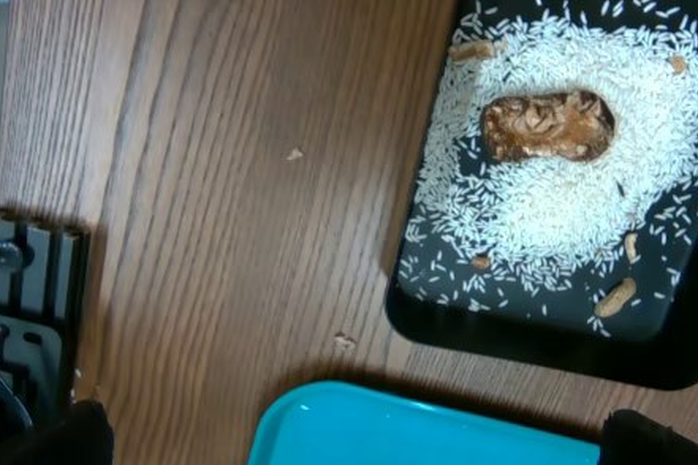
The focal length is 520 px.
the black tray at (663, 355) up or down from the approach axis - down
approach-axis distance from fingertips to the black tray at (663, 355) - 17.7 centimeters
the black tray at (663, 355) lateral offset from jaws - right by 18.4 centimeters
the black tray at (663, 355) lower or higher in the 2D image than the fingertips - higher
